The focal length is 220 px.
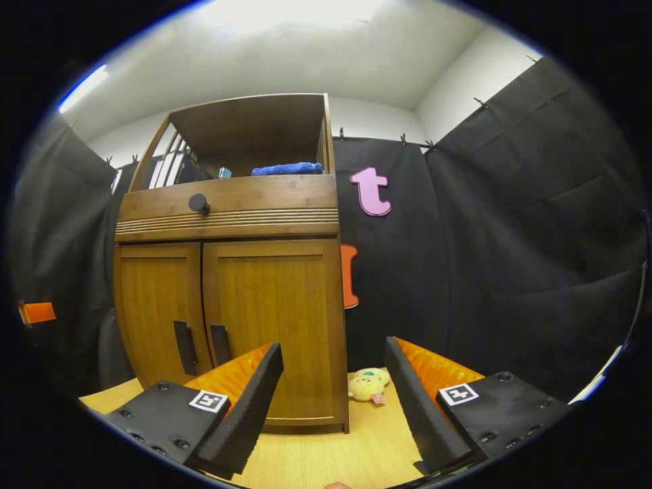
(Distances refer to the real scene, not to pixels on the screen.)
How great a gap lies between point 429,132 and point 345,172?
1587 millimetres

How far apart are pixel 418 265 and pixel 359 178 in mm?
568

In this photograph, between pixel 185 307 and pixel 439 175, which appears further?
pixel 439 175

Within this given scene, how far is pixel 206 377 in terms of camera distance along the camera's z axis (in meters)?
0.078

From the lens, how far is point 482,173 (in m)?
0.794

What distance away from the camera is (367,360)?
88.4cm

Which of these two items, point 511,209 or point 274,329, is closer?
point 274,329

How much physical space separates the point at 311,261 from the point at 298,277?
4.3cm

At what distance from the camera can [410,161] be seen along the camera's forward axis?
3.679 ft

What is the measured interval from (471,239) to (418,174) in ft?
1.673

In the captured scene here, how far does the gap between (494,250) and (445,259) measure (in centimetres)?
28.0

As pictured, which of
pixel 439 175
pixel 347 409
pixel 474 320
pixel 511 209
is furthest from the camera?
pixel 439 175

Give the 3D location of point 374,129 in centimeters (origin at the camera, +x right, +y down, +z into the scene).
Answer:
(49.6, -134.8, 191.2)

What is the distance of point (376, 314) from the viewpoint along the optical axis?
0.927 m

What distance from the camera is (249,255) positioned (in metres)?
0.398

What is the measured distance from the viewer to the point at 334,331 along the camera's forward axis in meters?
0.388

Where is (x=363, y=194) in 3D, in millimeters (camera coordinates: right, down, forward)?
(186, -281, 1039)

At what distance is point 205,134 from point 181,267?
2.147 feet

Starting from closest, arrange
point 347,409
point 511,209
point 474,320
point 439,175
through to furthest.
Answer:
1. point 347,409
2. point 511,209
3. point 474,320
4. point 439,175

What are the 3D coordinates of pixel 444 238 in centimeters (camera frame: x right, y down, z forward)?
(62.0, -3.8, 102.0)

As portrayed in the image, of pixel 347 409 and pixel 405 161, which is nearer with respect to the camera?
pixel 347 409

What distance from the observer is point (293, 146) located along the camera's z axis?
2.735ft

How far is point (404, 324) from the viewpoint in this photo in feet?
3.010
